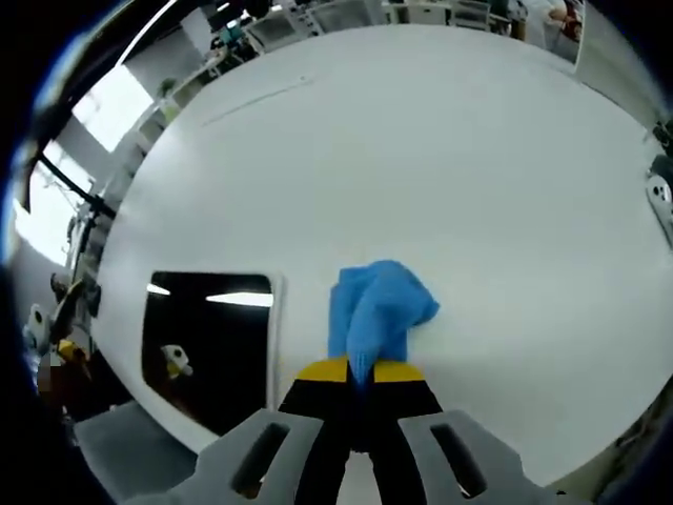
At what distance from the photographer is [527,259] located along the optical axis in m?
0.133

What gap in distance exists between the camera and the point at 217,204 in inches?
9.13

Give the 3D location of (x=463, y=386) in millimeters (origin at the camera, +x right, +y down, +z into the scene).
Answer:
(76, 86, 115)

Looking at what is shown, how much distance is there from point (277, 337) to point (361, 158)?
0.178 m

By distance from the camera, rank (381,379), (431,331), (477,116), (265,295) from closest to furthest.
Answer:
(381,379) → (431,331) → (265,295) → (477,116)

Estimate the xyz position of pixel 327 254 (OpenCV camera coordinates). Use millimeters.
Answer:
(-16, -2, 172)

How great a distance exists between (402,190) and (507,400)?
7.35 inches

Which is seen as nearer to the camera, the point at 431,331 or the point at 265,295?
the point at 431,331

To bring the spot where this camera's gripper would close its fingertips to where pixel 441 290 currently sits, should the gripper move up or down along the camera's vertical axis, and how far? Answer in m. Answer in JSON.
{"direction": "up", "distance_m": 0.032}

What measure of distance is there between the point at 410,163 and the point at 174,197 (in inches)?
14.47

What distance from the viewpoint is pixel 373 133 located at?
0.703 feet

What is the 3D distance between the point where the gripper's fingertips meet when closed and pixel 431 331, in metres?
0.045

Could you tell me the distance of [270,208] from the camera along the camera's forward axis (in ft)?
0.672

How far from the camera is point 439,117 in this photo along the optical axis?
0.675 feet

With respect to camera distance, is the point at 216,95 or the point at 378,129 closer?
the point at 378,129

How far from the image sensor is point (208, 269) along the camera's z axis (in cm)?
19.7

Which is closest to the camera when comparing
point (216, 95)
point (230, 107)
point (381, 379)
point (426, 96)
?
point (381, 379)

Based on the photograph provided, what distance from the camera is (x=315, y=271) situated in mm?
169

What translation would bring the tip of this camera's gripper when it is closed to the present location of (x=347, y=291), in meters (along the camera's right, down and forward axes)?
(-0.012, -0.035, 0.001)

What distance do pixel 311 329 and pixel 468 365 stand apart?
113 mm

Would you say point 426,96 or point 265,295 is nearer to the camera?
point 265,295

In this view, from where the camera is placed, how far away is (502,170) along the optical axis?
0.164m

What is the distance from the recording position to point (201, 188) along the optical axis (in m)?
0.259

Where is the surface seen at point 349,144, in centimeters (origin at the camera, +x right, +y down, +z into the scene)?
(0.1, -11.9, 21.4)

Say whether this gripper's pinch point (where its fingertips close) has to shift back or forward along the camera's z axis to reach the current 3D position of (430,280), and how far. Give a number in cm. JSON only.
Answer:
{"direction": "forward", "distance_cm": 1.9}

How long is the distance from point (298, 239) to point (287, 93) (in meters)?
0.321

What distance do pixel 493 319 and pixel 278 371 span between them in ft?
0.528
